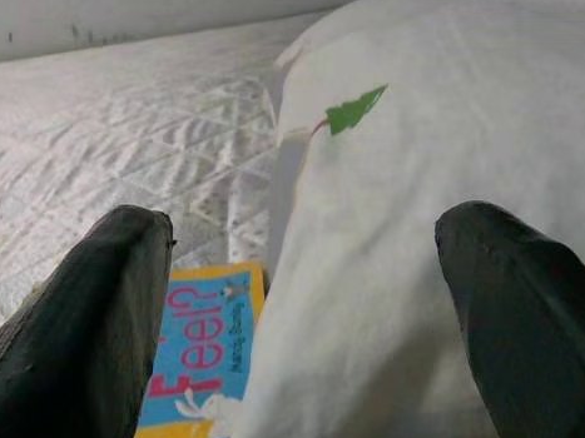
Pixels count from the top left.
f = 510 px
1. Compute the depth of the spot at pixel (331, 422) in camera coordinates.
213 millimetres
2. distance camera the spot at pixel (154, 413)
306 millimetres
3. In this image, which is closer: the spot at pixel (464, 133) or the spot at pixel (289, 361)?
The spot at pixel (289, 361)
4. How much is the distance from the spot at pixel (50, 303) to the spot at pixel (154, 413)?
269 millimetres
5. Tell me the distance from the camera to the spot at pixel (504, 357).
81 millimetres
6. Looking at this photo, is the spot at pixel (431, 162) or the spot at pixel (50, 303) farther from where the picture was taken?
The spot at pixel (431, 162)
